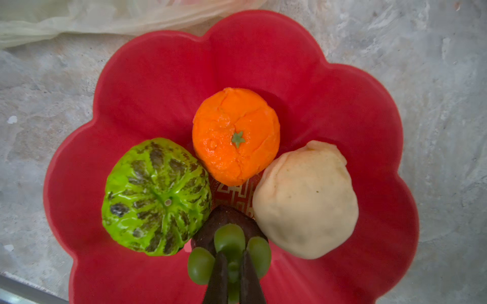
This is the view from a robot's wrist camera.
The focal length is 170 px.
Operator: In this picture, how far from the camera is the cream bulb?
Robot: About 0.109 m.
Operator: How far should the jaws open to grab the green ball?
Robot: My estimate is 0.064 m.
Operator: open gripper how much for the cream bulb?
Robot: 0.068 m wide.
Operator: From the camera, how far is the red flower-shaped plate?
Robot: 0.118 m from the camera.
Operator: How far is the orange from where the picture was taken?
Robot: 0.112 m from the camera.
